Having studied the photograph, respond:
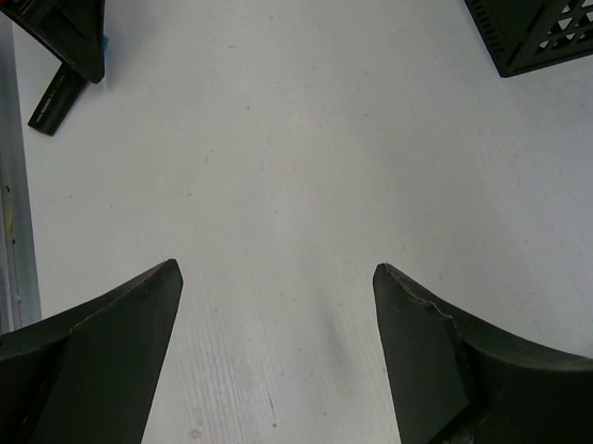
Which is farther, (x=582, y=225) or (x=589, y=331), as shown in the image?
(x=582, y=225)

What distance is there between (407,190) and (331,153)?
67 millimetres

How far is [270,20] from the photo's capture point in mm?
382

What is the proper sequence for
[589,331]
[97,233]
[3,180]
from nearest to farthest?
[589,331] < [97,233] < [3,180]

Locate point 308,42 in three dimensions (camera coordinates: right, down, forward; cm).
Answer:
(1.0, -15.9, 37.1)

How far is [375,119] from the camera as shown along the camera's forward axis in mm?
342

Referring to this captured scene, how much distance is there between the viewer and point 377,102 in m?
0.347

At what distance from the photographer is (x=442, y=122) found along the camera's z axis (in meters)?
0.336

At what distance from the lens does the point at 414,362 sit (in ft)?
0.340

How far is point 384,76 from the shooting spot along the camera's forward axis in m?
0.354

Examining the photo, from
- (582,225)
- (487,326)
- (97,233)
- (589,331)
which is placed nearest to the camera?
(487,326)

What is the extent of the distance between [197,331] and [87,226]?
0.128 meters

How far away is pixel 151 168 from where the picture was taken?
34.8 centimetres

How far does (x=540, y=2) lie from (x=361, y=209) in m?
0.182

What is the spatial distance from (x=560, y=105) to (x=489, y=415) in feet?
1.132

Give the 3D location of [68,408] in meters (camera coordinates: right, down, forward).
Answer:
(-0.043, 0.036, 0.078)

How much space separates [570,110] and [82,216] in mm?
401

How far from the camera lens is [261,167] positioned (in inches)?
13.34

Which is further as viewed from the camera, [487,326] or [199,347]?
[199,347]

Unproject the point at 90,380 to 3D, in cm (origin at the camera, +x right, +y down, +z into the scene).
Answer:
(-4.3, 3.3, 8.6)

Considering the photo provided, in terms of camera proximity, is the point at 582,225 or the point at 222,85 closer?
the point at 582,225

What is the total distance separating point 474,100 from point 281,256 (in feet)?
0.660

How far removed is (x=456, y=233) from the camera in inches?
12.16
